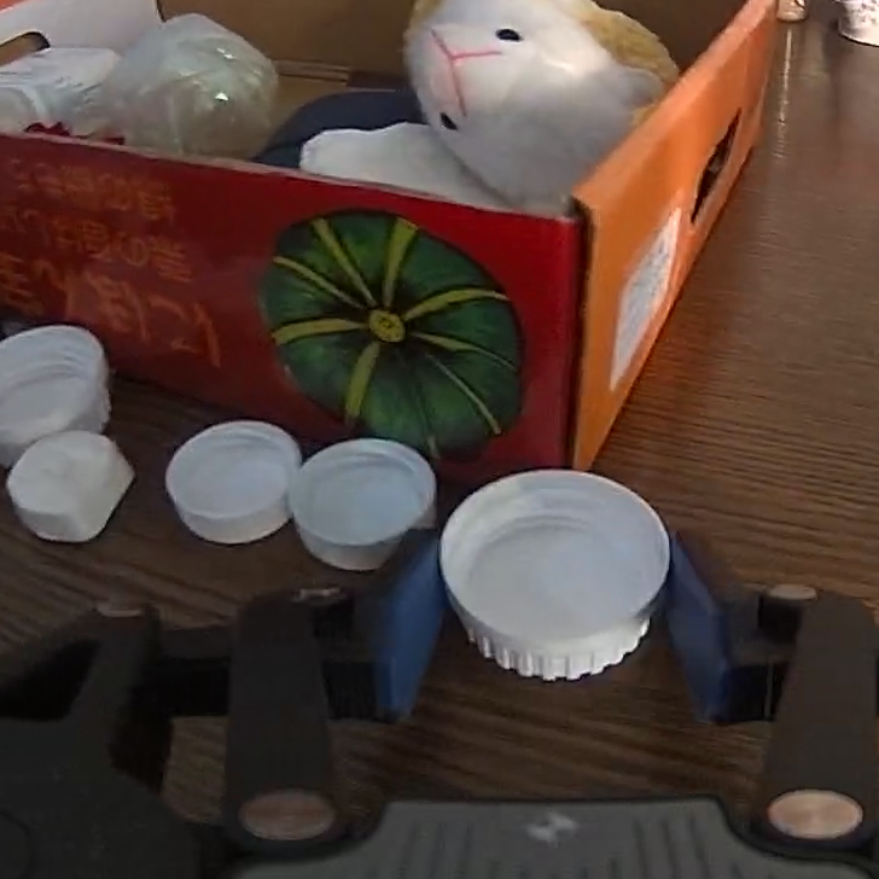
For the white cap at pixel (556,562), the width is 3.5 cm.
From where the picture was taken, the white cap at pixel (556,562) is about 14.2 cm away.
